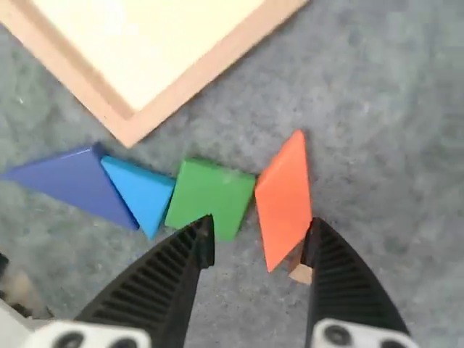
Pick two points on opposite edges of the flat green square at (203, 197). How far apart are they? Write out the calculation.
Actual span ≈ 3.6 cm
Endpoints: (174, 189), (247, 210)
Apparent span = sqrt((247 - 174)^2 + (210 - 189)^2) = 76 px
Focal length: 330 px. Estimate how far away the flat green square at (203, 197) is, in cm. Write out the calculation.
Depth = focal length * actual span / apparent span = 330 * 3.6 / 76 = 15.6 cm
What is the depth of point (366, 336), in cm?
7.4
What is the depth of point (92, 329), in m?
0.072
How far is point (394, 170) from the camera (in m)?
0.161
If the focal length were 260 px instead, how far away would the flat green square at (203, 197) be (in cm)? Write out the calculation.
Depth = focal length * actual span / apparent span = 260 * 3.6 / 76 = 12.3 cm
